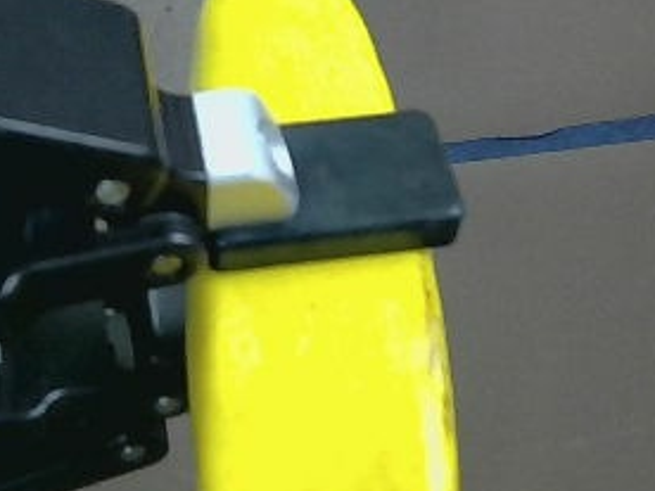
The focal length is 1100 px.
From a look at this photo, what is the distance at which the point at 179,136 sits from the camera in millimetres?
158

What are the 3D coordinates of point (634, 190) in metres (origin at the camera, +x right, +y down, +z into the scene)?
(0.116, -0.021, 0.430)

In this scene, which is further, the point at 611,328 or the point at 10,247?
the point at 611,328

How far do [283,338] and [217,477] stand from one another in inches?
0.89

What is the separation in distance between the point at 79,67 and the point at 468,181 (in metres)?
0.340

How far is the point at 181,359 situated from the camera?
0.181 metres

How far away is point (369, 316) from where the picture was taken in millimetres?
165

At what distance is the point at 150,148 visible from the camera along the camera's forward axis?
14.6 cm

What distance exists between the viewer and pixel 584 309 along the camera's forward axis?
0.429 m

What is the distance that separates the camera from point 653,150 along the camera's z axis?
0.429 meters

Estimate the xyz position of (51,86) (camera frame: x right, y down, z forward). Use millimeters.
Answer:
(-37, -21, 142)

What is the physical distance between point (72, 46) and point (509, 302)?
32.2cm

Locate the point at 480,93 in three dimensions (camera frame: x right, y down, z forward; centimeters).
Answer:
(6.6, -6.6, 48.2)

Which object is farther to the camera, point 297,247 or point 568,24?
point 568,24

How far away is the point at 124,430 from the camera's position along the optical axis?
0.187 metres

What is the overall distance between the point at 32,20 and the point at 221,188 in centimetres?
3.6

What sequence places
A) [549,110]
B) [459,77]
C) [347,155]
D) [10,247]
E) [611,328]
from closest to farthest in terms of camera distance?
[10,247]
[347,155]
[611,328]
[549,110]
[459,77]

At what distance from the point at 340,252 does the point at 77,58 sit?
4.9 centimetres

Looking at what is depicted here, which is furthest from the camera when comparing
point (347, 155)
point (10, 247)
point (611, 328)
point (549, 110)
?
point (549, 110)

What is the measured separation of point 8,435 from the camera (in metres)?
0.178

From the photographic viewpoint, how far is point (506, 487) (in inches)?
16.87

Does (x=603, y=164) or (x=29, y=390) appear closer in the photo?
(x=29, y=390)
